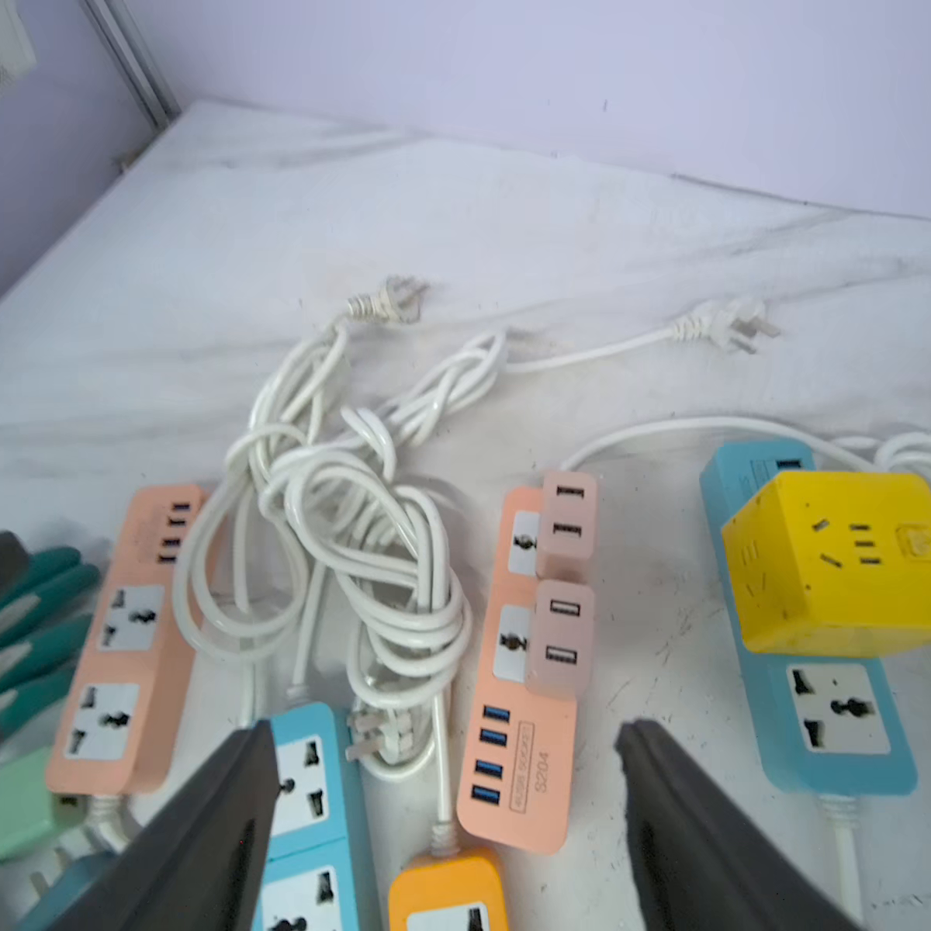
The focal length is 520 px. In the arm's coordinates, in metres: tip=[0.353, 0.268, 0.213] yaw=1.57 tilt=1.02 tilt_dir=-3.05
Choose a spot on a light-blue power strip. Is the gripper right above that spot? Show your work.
Light-blue power strip: pixel (319, 887)
Spot straight below the gripper: (498, 781)
Offset right in the picture ≈ -0.080 m
Offset up in the picture ≈ -0.038 m
Picture right, in the arm's axes = (cos(yaw), sin(yaw)) = (cos(1.57), sin(1.57)) = (0.001, 1.000)
Picture up, in the arm's axes = (-sin(yaw), cos(yaw)) = (-1.000, 0.001)
Move = offset right × picture right + offset up × picture up = -0.080 × (0.001, 1.000) + (-0.038) × (-1.000, 0.001) = (0.038, -0.080) m
Goal = tip + move = (0.353, 0.268) + (0.038, -0.080) = (0.391, 0.188) m
Distance to move = √(0.038² + (-0.080)²) = 0.089 m
Lined up (within 0.02 m)? 0.089 ≥ 0.02, so no
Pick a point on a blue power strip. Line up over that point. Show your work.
Blue power strip: pixel (800, 767)
Spot straight below the gripper: (498, 781)
Offset right in the picture ≈ 0.129 m
Offset up in the picture ≈ 0.005 m
Picture right, in the arm's axes = (cos(yaw), sin(yaw)) = (cos(1.57), sin(1.57)) = (0.001, 1.000)
Picture up, in the arm's axes = (-sin(yaw), cos(yaw)) = (-1.000, 0.001)
Move = offset right × picture right + offset up × picture up = 0.129 × (0.001, 1.000) + 0.005 × (-1.000, 0.001) = (-0.005, 0.129) m
Goal = tip + move = (0.353, 0.268) + (-0.005, 0.129) = (0.348, 0.397) m
Distance to move = √((-0.005)² + 0.129²) = 0.129 m
Already lined up (within 0.02 m)? 0.129 ≥ 0.02, so no
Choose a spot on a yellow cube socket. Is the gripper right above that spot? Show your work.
Yellow cube socket: pixel (846, 573)
Spot straight below the gripper: (498, 781)
Offset right in the picture ≈ 0.140 m
Offset up in the picture ≈ 0.063 m
Picture right, in the arm's axes = (cos(yaw), sin(yaw)) = (cos(1.57), sin(1.57)) = (0.001, 1.000)
Picture up, in the arm's axes = (-sin(yaw), cos(yaw)) = (-1.000, 0.001)
Move = offset right × picture right + offset up × picture up = 0.140 × (0.001, 1.000) + 0.063 × (-1.000, 0.001) = (-0.063, 0.140) m
Goal = tip + move = (0.353, 0.268) + (-0.063, 0.140) = (0.290, 0.408) m
Distance to move = √((-0.063)² + 0.140²) = 0.154 m
Lined up (within 0.02 m)? 0.154 ≥ 0.02, so no
